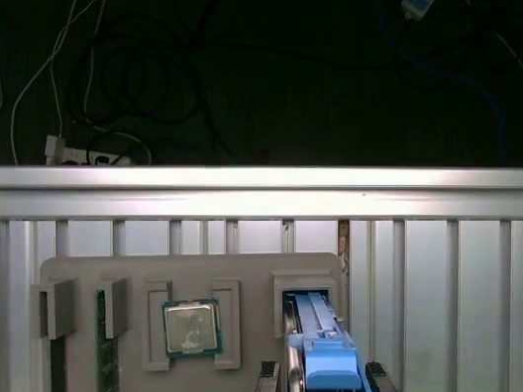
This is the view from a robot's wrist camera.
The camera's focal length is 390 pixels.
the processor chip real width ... 1.4 inches
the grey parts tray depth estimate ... 10.6 inches
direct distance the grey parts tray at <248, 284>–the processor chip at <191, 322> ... 1.7 inches
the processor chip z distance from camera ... 10.1 inches
